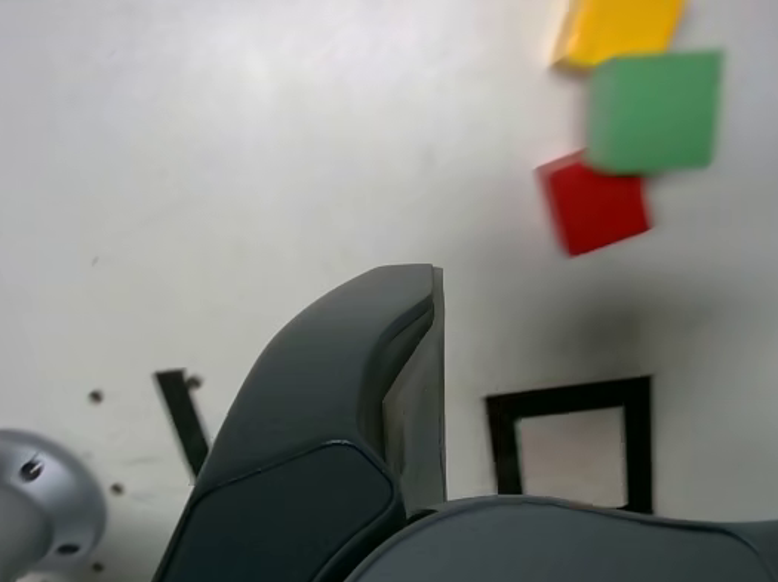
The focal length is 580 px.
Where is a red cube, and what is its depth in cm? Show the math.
Location: (593, 205)
Edges: (549, 213), (644, 182)
Size in the image = √((644 - 549)² + (213 - 182)²) = 100 px
Actual size ≈ 4.4 cm
Depth = focal length × actual size / size in the image = 580 × 4.4 / 100 = 25.5 cm
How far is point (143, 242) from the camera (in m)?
0.32
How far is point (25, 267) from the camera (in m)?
0.32
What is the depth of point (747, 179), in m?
0.28
